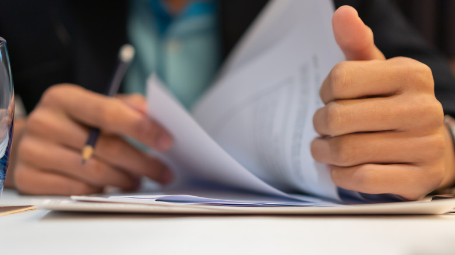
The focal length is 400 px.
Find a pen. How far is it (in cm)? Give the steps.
Position in the image: (109, 92)
Edge pixels: (83, 164), (129, 45)
Span in the image = √((129 − 83)² + (164 − 45)²) = 128 px
Real span ≈ 9.5 cm
Depth = focal length × real span / span in the image = 400 × 9.5 / 128 = 29.7 cm
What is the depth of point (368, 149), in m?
0.19
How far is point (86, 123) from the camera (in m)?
0.28
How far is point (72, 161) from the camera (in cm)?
27.5
